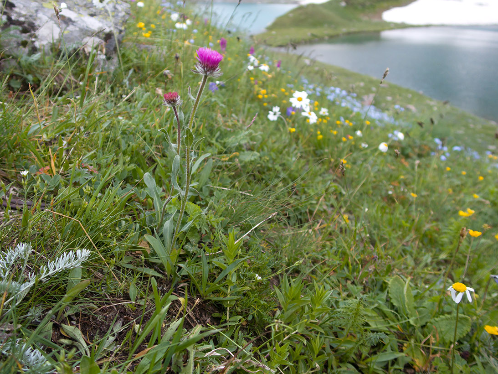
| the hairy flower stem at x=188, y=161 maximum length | 22.0 centimetres. |
